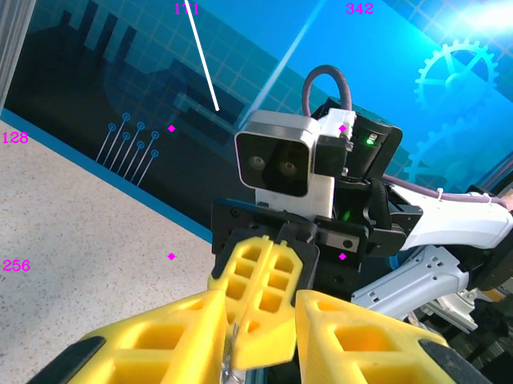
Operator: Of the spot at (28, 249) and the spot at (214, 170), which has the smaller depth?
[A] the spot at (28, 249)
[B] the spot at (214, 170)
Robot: A
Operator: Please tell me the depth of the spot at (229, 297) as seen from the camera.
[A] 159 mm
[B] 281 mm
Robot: A
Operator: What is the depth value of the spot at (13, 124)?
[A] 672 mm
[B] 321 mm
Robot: A
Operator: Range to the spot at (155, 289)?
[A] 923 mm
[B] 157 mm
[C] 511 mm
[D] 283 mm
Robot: C
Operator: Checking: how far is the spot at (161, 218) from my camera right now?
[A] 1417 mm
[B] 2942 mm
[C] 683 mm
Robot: C
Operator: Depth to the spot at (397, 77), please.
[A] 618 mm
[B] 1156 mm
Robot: A
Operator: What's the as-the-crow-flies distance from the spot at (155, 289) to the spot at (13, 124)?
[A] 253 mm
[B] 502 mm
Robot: B
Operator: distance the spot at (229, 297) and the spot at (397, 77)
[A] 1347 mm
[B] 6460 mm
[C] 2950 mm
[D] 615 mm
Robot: D
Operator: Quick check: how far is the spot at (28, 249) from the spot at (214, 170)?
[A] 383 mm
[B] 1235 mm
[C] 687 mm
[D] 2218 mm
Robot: A
